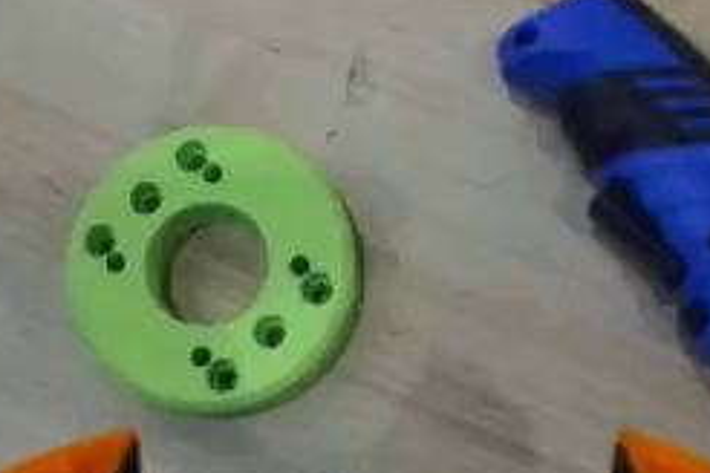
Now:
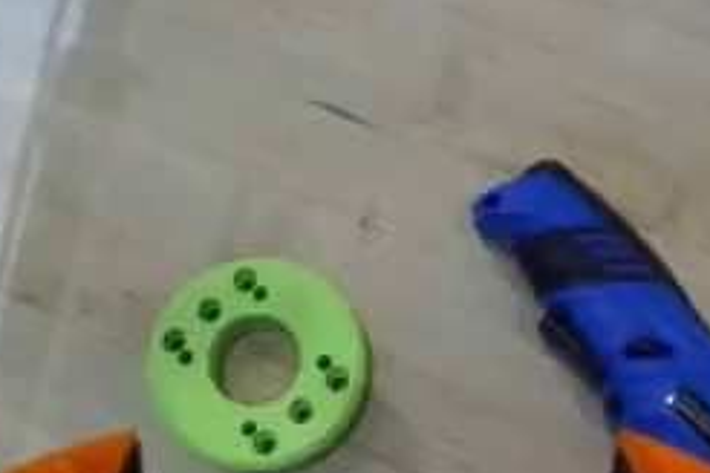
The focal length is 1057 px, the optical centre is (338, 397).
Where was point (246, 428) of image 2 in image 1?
[198, 356]
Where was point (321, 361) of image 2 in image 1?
[296, 264]
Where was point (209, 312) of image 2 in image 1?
[146, 202]
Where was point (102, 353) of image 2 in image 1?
[12, 259]
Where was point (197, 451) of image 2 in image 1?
[137, 389]
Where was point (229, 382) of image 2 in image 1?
[175, 293]
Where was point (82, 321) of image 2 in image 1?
out of view
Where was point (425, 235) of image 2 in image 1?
[433, 90]
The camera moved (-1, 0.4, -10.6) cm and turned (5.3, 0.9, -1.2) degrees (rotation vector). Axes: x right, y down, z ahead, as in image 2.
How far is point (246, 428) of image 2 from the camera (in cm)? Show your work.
Same point in image 1: (198, 356)
Lens distortion: small
Corrected for the turn = (198, 356) rotated by (-5.3, -0.9, 1.2) degrees = (181, 451)
Shift in x = 181 - 246 = -65 px
Pixels from centre = 181 - 338 = -157 px
Depth = (focal length * move right - pixels from centre * move ahead) / shift = (1057 * (-1) - (-157) * (-10.6)) / (-65) = (-1057 - 1664.2) / (-65) = -2721.2 / (-65) = 41.9 cm
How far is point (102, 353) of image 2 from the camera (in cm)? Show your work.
Same point in image 1: (12, 259)
Lens distortion: small
Corrected for the turn = (12, 259) rotated by (-5.3, -0.9, 1.2) degrees = (-2, 350)
Shift in x = -2 - 102 = -104 px
Pixels from centre = -2 - 338 = -340 px
Depth = (focal length * move right - pixels from centre * move ahead) / shift = (1057 * (-1) - (-340) * (-10.6)) / (-104) = (-1057 - 3604) / (-104) = -4661 / (-104) = 44.8 cm
